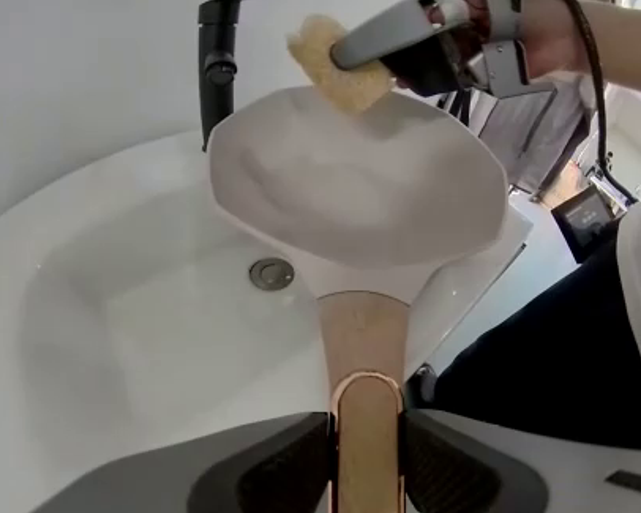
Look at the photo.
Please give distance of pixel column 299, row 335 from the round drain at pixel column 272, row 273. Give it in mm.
A straight line from pixel column 299, row 335 to the round drain at pixel column 272, row 273 would be 92 millimeters long.

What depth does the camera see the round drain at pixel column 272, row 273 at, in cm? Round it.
The distance between the lens and the round drain at pixel column 272, row 273 is 30 centimeters.

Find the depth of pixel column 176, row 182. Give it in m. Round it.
Looking through the camera, pixel column 176, row 182 is about 0.26 meters away.

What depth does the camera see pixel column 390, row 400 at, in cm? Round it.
Pixel column 390, row 400 sits 9 centimeters from the camera.

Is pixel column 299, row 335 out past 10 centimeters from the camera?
Yes.

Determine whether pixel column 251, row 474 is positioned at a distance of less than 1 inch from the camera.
No.

